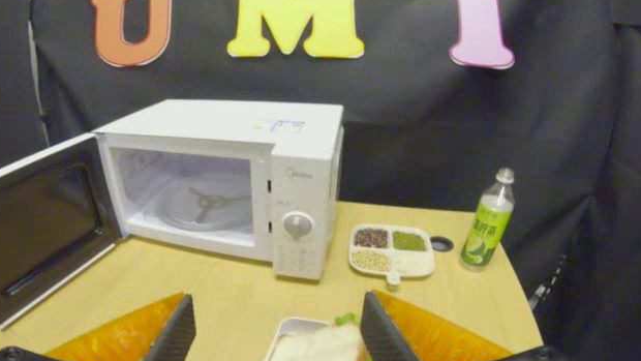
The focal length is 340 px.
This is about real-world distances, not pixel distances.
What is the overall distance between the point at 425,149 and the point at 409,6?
16.16 inches

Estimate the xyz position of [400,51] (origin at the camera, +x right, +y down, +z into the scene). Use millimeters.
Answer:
(206, -353, 742)

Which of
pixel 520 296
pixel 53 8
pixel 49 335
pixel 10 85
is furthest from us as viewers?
pixel 53 8

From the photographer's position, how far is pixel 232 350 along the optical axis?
36.3 centimetres

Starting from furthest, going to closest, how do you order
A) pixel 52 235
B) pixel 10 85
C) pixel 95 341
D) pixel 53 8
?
pixel 53 8 > pixel 10 85 > pixel 52 235 > pixel 95 341

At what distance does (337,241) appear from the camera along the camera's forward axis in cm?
61.7

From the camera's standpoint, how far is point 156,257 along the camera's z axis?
524mm

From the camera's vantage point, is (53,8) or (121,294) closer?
(121,294)

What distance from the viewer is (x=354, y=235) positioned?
62.5 centimetres

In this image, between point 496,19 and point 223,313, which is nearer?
point 223,313

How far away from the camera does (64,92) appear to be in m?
0.88

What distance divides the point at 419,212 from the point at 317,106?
0.36m

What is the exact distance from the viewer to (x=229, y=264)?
0.53m

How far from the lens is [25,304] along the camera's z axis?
0.33m

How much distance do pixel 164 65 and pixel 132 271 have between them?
664 mm

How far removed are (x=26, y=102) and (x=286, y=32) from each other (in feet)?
2.59

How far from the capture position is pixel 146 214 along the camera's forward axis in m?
0.58

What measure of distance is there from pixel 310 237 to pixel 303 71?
530 mm

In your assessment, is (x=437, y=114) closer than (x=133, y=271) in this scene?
No

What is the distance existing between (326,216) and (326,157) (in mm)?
92

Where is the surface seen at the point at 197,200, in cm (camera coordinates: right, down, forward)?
(-24.5, 4.6, 63.5)

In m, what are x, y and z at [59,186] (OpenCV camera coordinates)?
(-0.411, 0.015, 0.408)

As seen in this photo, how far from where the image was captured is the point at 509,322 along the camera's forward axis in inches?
16.12
